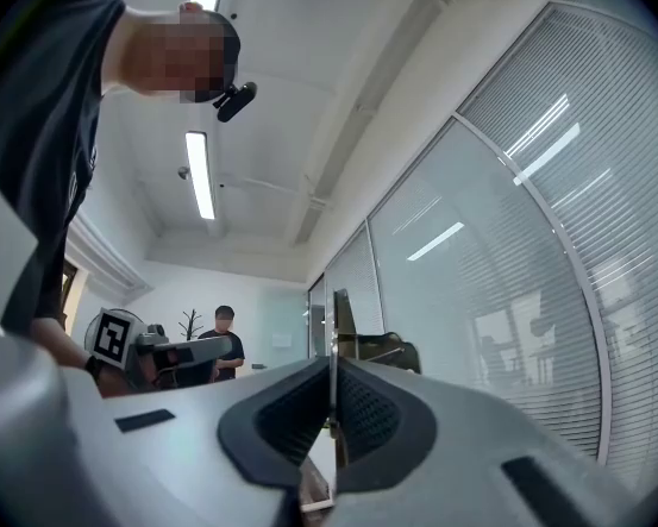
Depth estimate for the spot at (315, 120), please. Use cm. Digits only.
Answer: 179.3
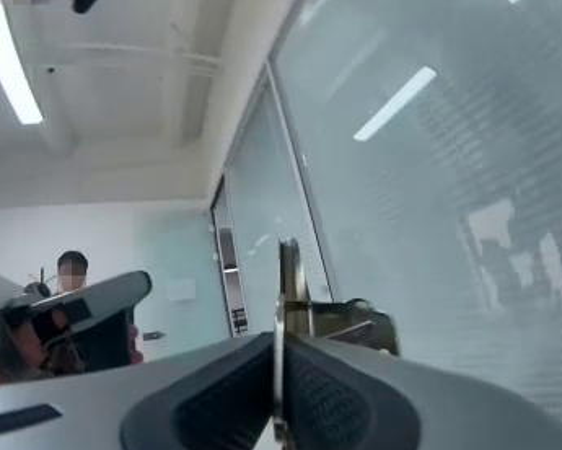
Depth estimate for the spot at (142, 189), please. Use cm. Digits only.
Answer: 284.7
